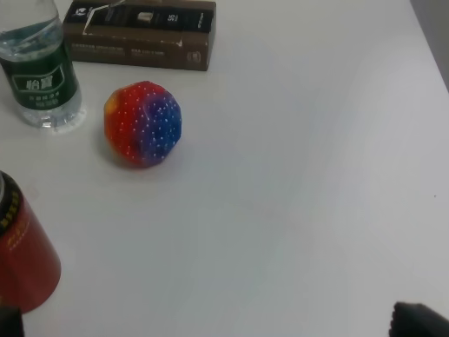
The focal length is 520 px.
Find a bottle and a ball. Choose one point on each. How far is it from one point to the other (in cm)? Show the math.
Bottle: at (32, 60), depth: about 43.3 cm
Ball: at (142, 123), depth: about 42.1 cm
Offset in the image plane: about 10.6 cm
Depth offset = 43.3 - 42.1 = 1.2 cm
Total distance = sqrt(offset in the image plane^2 + depth offset^2) = sqrt(10.6^2 + 1.2^2) = 10.7 cm
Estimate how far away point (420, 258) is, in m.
0.40
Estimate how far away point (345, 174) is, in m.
0.46
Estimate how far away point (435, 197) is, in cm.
43.7
